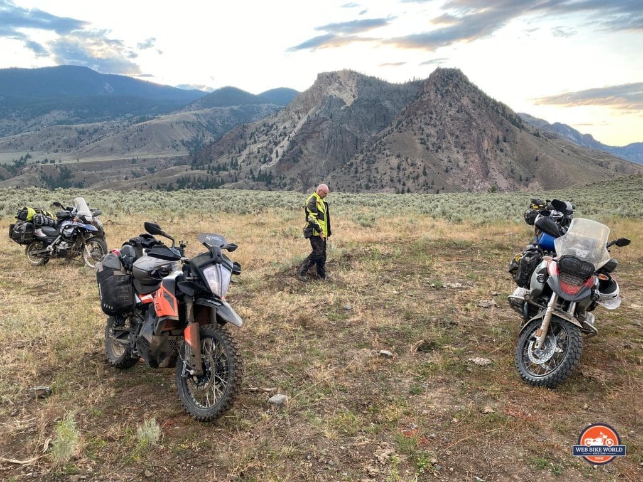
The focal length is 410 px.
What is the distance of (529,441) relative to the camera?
365cm

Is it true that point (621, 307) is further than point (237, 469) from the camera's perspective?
Yes

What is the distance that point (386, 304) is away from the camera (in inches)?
299

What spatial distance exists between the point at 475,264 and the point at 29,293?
403 inches

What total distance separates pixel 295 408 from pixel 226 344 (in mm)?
1080

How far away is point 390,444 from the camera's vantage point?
3.63 m

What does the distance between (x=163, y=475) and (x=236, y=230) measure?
13116 millimetres

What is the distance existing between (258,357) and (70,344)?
8.81ft

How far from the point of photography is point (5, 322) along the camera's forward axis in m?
6.54

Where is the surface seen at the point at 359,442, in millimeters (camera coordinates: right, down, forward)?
(339, 1798, 3674)

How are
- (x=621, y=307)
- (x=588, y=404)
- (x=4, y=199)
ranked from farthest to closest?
(x=4, y=199) > (x=621, y=307) > (x=588, y=404)

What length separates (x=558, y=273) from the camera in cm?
470

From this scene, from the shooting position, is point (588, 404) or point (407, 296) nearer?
point (588, 404)

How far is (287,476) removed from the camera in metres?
3.20

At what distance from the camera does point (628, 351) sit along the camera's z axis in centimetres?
548

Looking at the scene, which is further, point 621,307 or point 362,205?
point 362,205

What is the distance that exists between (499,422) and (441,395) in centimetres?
67

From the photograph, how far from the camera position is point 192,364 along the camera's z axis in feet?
12.7

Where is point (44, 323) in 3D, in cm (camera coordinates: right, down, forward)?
(-438, 130, 650)

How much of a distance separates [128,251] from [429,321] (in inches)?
182

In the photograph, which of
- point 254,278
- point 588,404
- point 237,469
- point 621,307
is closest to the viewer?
point 237,469

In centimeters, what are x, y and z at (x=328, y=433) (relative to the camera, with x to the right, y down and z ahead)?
(7, 176, 375)

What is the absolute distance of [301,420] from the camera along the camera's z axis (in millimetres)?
3996
